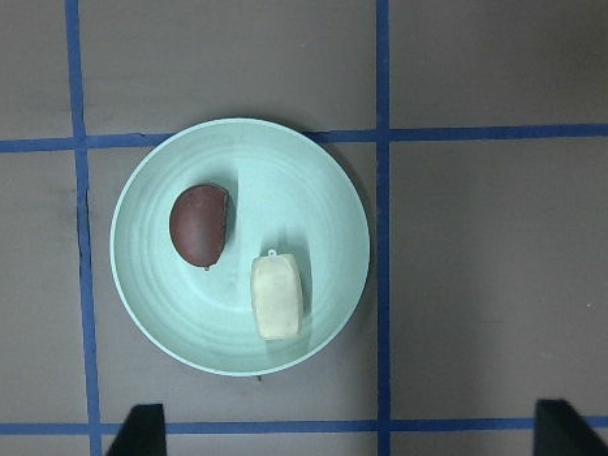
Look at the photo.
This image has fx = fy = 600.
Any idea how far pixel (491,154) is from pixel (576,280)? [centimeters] They're about 12.4cm apart.
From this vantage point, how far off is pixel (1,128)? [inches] Looks like 18.9in.
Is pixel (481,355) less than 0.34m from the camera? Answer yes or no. No
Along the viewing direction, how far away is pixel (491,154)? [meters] Roughly 0.478m.
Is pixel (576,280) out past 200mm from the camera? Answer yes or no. Yes
